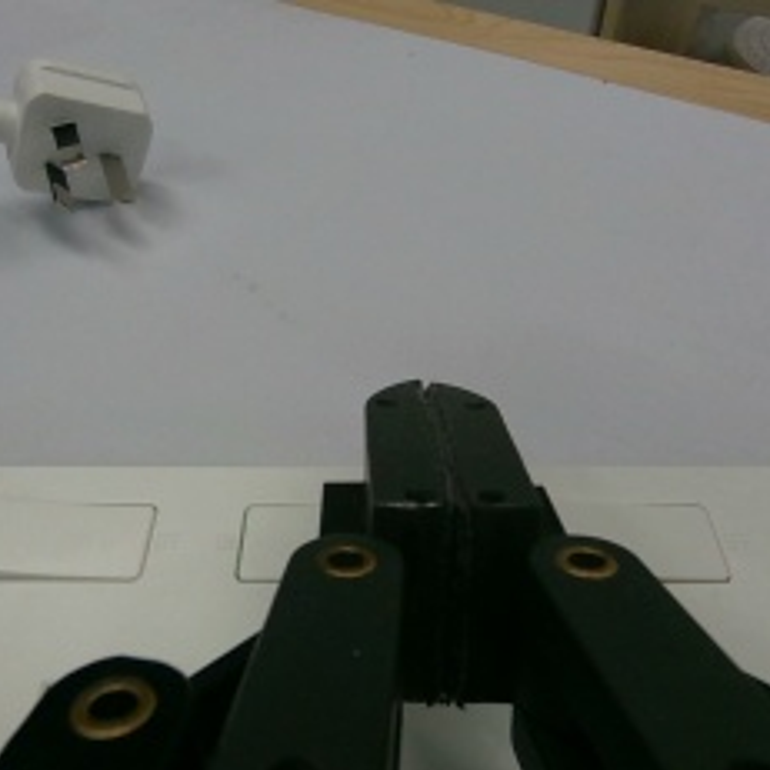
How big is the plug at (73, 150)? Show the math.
Real size: about 3.7 cm
Endpoints: (60, 202), (93, 72)
Size in pixels = sqrt((93 - 60)^2 + (202 - 72)^2) = 134 px
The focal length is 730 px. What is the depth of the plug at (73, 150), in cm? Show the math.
Depth = focal length * real size / size in pixels = 730 * 3.7 / 134 = 20.2 cm
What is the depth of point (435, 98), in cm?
27.1
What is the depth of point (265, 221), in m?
0.218
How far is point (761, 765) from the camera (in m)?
0.047
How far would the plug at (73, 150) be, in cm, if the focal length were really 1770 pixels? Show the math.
Depth = focal length * real size / size in pixels = 1770 * 3.7 / 134 = 48.9 cm
